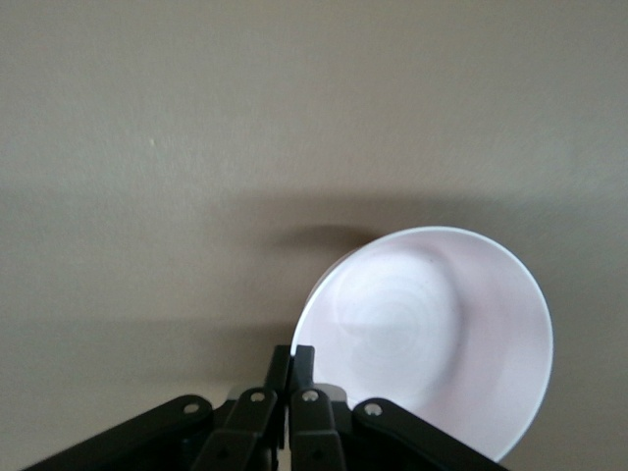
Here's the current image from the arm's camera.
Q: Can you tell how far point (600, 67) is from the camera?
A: 0.190 metres
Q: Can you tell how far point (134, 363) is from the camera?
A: 0.193 metres
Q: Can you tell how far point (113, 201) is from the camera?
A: 0.185 metres
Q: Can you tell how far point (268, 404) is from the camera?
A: 0.114 metres
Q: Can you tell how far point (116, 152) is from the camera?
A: 0.182 metres
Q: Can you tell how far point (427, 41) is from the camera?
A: 0.184 metres
